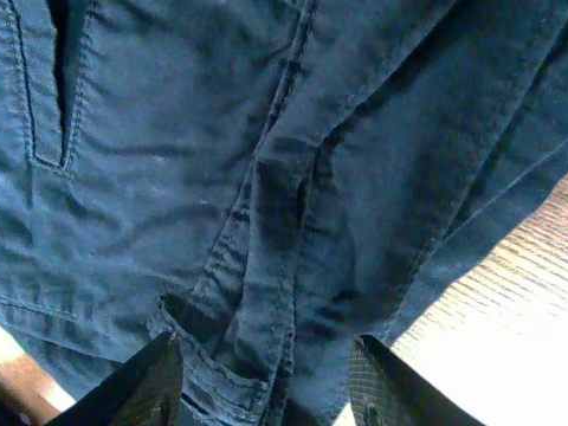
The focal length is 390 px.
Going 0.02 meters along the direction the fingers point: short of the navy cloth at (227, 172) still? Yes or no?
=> yes
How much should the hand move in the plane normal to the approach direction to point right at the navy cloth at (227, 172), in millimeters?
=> left 11 millimeters, up 34 millimeters
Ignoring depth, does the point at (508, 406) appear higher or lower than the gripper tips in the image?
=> lower
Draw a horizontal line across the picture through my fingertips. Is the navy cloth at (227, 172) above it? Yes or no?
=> yes
